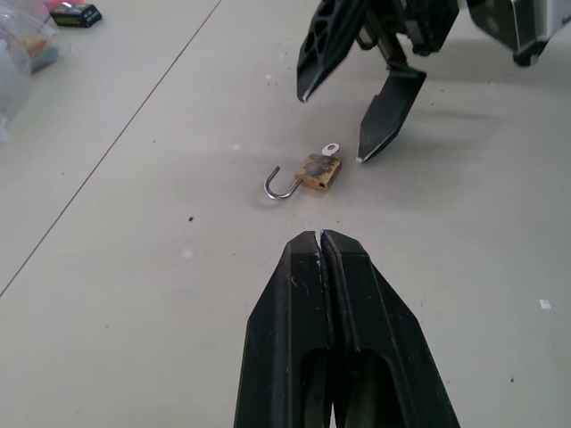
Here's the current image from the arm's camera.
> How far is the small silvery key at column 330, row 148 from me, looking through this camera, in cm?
24 cm.
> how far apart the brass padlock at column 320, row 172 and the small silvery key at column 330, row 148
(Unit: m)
0.03 m.
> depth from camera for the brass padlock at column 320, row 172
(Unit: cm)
22 cm.
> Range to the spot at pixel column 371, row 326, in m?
0.06 m.
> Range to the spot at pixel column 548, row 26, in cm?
15 cm.
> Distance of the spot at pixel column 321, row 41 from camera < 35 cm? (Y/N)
Y.
